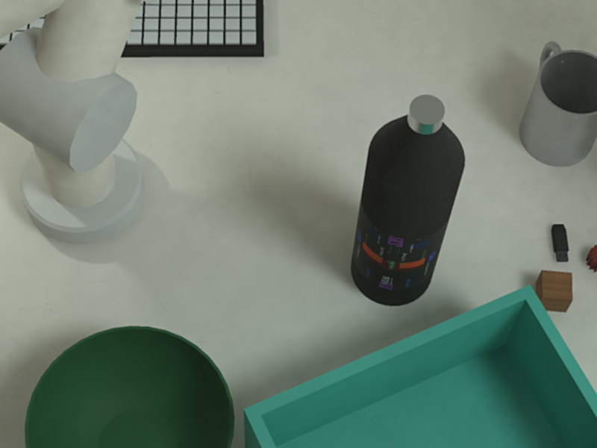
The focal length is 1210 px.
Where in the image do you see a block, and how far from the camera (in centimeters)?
[554, 290], 125.9 centimeters

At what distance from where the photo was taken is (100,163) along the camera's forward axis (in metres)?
1.235

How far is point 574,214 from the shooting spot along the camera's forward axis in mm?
1338

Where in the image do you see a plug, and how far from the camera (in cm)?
[560, 242], 131.1 cm

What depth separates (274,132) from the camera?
4.515ft

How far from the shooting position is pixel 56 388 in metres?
1.174

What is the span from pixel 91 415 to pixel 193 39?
46.1 centimetres

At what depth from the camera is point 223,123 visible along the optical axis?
1.380m

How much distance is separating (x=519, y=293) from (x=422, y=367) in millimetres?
122

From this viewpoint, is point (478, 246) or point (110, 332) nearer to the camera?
point (110, 332)

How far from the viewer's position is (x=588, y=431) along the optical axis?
113.5 cm

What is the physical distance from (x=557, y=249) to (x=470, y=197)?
0.112 metres

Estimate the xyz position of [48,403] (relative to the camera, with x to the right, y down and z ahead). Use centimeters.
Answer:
(-24.0, 17.3, 116.9)

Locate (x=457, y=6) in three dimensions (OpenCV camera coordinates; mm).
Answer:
(192, -263, 1467)

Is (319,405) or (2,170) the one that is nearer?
(319,405)

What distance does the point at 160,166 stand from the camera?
53.19 inches

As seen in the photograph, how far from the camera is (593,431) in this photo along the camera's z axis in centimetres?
112.3

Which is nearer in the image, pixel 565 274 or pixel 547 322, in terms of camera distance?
pixel 547 322

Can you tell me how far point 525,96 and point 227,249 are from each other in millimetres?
396
